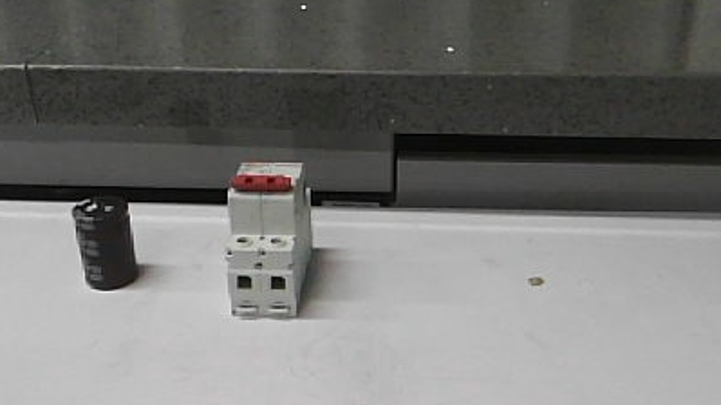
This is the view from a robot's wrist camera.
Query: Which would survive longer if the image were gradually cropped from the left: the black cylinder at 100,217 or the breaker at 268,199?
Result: the breaker
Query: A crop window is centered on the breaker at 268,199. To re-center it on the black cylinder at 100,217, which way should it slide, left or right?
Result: left
